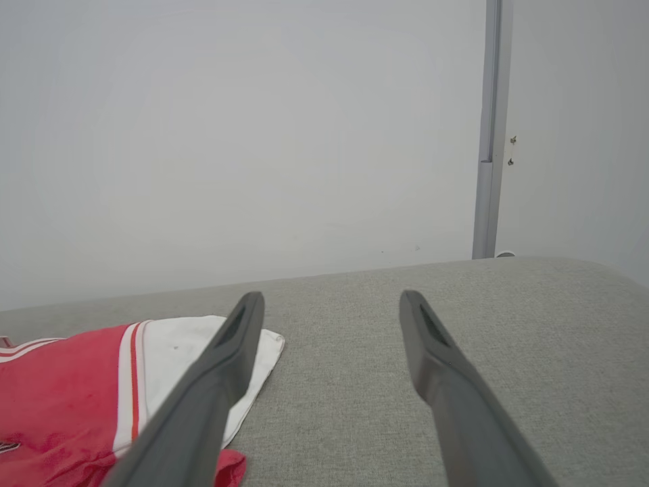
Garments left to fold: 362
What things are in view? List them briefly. Cloth garment, grey surface, pale wall, vertical strip, gripper fingers
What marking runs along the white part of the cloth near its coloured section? A red stripe
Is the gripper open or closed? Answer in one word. Open
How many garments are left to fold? 362 garments
Let me check the distance from the pale wall @ (x=161, y=135) to the point at (x=119, y=397). 42.5 cm or so.
